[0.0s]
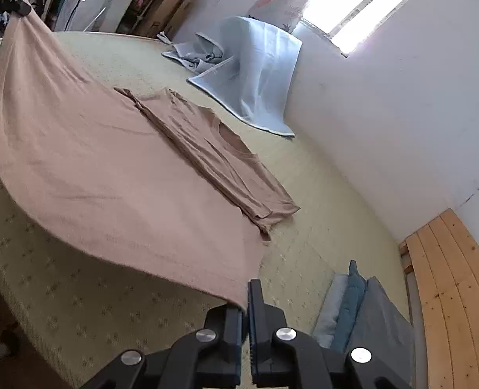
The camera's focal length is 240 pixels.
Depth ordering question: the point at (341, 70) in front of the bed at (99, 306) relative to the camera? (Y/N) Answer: N
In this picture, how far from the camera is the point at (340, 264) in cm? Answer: roughly 67.5 cm
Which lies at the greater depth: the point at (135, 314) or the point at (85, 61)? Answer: the point at (85, 61)
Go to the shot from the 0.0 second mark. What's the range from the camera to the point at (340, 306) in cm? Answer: roughly 44.2 cm
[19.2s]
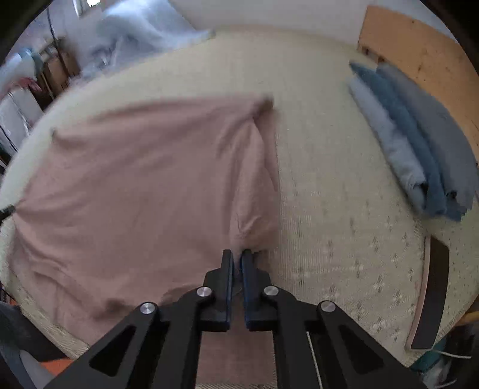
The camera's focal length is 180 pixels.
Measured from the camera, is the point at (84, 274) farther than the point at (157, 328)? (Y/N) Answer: Y
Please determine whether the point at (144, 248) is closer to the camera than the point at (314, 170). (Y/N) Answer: Y
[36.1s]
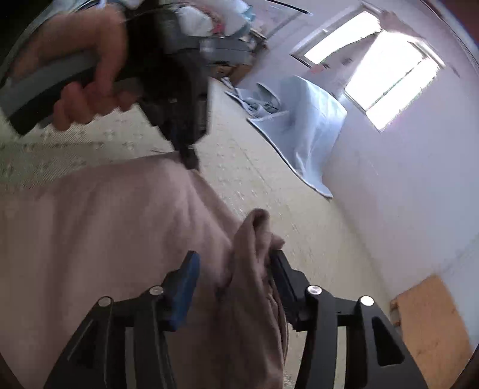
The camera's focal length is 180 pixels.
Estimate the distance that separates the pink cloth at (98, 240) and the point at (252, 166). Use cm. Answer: roughly 35.2 cm
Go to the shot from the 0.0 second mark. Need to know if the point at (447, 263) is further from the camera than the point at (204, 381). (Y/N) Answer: Y
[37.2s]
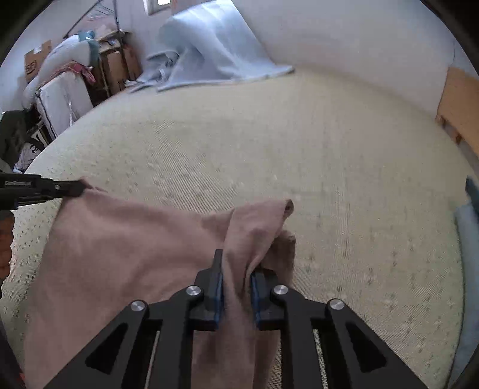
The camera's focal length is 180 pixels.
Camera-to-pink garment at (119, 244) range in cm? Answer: roughly 14.1 cm
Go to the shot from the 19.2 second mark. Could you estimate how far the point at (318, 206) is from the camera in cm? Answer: roughly 18.7 cm
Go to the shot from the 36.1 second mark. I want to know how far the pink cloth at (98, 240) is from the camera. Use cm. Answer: roughly 10.5 cm
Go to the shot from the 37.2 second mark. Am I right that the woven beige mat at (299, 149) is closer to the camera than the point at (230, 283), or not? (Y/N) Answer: N
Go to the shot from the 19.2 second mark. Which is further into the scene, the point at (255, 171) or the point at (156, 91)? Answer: the point at (156, 91)
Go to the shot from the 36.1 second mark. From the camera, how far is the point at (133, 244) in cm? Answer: roughly 12.3 cm
